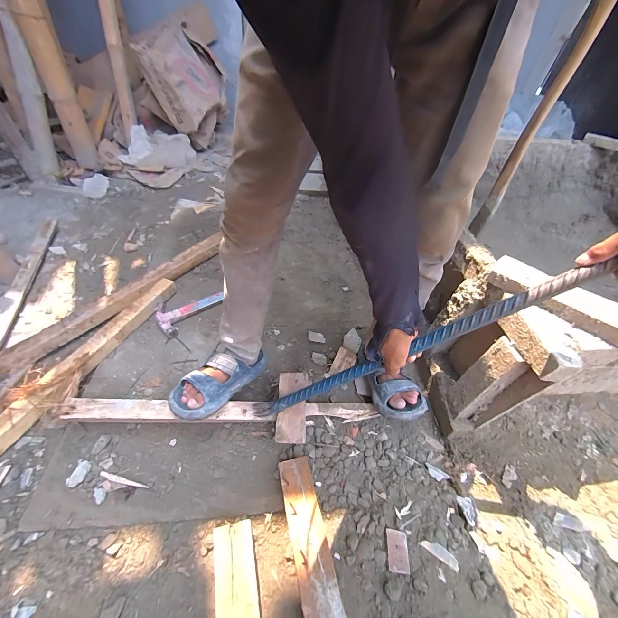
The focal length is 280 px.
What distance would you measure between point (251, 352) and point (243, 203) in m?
0.356

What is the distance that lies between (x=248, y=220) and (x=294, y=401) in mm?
369

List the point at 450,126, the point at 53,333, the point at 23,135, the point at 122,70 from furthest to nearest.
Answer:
the point at 122,70
the point at 23,135
the point at 53,333
the point at 450,126

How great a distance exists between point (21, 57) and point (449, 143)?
177.9 cm

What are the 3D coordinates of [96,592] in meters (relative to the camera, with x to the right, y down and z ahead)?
(-0.340, 0.453, 0.444)

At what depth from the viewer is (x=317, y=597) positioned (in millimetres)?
415

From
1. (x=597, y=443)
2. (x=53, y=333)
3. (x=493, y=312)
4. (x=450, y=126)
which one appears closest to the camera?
(x=450, y=126)

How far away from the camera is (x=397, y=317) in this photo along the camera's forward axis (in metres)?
0.399

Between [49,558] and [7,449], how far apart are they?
0.263 metres

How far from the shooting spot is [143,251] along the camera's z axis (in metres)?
1.070

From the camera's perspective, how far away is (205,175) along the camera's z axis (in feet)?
4.895

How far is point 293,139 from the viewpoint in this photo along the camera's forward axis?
404 mm

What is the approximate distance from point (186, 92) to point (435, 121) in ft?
4.993

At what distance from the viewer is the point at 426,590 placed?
46.2cm

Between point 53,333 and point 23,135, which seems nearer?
point 53,333

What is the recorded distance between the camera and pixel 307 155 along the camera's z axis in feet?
1.426

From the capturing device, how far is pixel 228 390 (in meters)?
0.629

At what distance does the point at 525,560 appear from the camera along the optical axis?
0.493 m

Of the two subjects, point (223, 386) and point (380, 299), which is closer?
point (380, 299)

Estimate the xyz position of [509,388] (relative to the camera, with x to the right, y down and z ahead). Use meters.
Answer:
(0.381, 0.151, 0.528)

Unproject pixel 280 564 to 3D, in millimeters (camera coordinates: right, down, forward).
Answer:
(-50, 449, 489)

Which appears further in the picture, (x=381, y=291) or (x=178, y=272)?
(x=178, y=272)

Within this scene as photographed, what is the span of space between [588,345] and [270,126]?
58.9 cm
